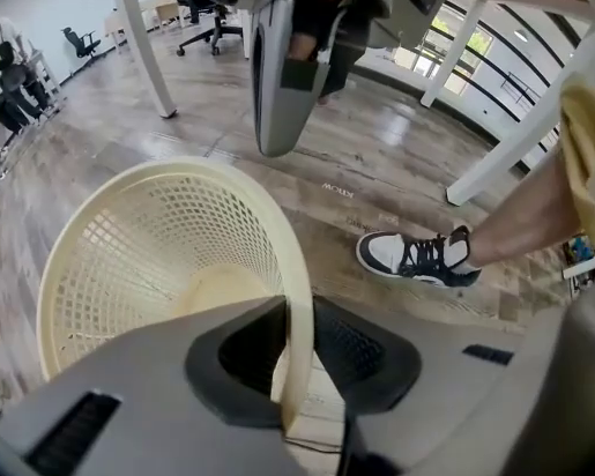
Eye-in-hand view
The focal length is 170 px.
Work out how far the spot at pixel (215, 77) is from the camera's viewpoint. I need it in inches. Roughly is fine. Depth: 25 inches.
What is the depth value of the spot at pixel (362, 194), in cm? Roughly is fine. That's 45 centimeters.
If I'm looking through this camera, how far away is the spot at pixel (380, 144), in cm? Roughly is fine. Looks like 53 centimeters.
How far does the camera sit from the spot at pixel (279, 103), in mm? Somewhere near 83 millimeters.
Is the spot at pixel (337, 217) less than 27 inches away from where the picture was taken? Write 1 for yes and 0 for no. 1
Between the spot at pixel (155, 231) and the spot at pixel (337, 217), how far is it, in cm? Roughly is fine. It comes to 37 centimeters.
